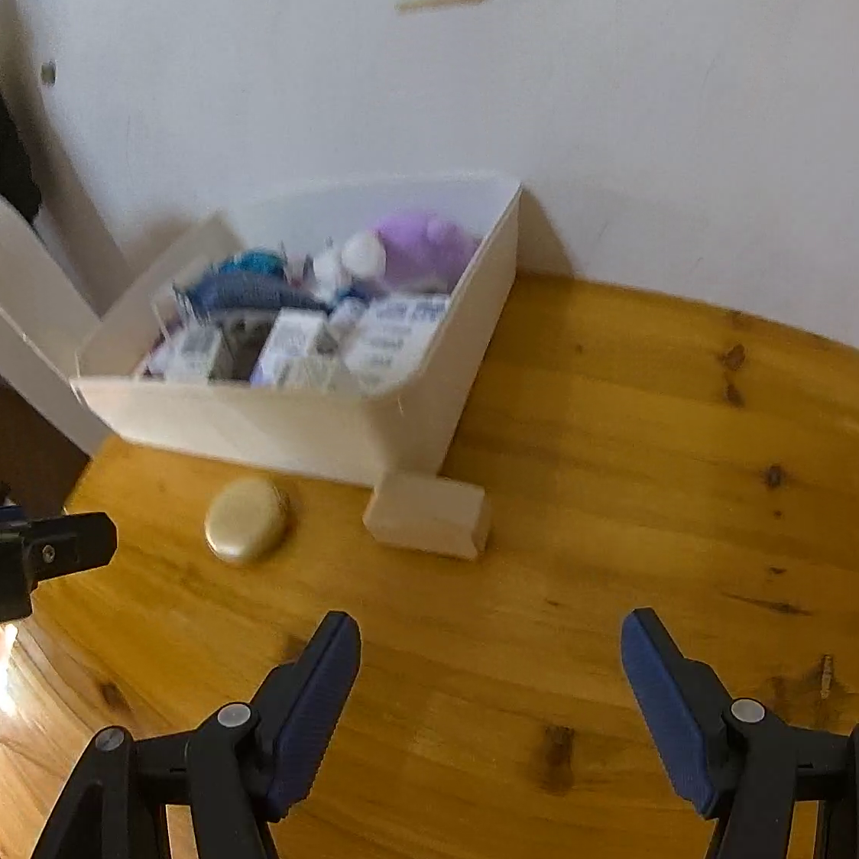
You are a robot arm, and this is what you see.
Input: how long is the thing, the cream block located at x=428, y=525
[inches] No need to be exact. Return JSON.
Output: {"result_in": 2}
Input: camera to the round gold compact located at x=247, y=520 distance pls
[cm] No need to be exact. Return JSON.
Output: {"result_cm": 24}
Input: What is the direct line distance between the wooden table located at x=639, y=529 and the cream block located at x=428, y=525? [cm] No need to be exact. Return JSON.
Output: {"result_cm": 11}
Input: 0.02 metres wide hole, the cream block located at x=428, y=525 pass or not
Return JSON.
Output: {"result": false}
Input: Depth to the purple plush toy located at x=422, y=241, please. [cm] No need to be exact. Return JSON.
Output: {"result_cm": 27}
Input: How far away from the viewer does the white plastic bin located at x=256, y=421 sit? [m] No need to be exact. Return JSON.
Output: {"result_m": 0.22}
